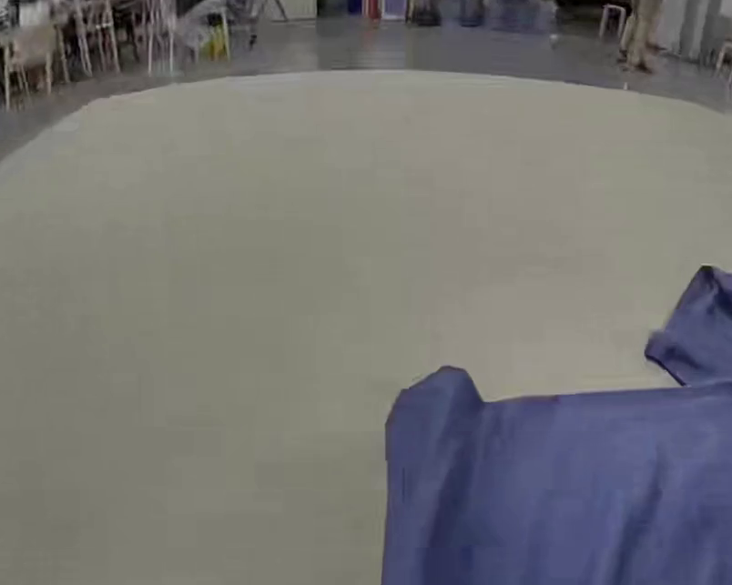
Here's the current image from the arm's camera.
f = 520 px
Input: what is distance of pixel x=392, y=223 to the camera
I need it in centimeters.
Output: Maybe 55.6 cm.
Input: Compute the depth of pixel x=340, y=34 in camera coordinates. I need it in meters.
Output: Its depth is about 5.199 m.
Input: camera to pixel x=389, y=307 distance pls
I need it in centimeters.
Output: That's 43.4 cm.
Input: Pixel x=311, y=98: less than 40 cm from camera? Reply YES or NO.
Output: NO
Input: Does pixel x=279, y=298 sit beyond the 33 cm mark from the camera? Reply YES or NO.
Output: YES
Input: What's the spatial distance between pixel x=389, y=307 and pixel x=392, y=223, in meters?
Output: I'd say 0.151 m.
